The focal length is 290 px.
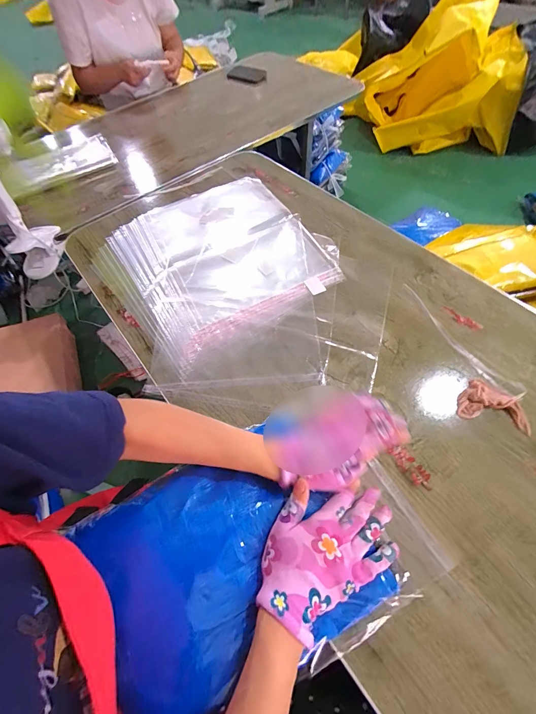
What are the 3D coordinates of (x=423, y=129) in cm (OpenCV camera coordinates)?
(81.4, -119.8, 152.1)

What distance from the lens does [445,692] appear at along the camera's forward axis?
29.1 cm

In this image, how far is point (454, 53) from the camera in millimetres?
1375

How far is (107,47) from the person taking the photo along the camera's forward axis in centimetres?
124.7

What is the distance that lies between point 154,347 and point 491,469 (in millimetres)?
555

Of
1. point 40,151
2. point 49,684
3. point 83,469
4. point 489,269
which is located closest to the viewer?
point 49,684

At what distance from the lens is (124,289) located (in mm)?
619

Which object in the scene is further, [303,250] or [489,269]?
[489,269]

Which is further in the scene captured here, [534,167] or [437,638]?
[534,167]

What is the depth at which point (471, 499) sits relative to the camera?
0.375 meters

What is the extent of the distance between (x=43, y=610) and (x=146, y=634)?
0.456 feet

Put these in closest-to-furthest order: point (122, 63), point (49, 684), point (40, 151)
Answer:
point (49, 684), point (40, 151), point (122, 63)

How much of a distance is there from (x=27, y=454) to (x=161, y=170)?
0.919 metres

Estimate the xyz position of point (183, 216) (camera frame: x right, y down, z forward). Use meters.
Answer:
(-0.207, -0.344, 0.710)

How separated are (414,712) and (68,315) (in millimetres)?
1418

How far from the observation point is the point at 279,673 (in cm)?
26.1

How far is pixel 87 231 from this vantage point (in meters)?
0.715

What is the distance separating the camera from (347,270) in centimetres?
59.5

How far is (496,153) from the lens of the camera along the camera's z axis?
63.08 inches

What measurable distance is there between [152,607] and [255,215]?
2.411 feet

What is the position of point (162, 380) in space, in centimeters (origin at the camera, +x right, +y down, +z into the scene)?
(-18.1, 4.1, 49.9)

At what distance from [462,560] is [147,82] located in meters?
1.762

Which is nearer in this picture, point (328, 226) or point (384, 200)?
point (328, 226)
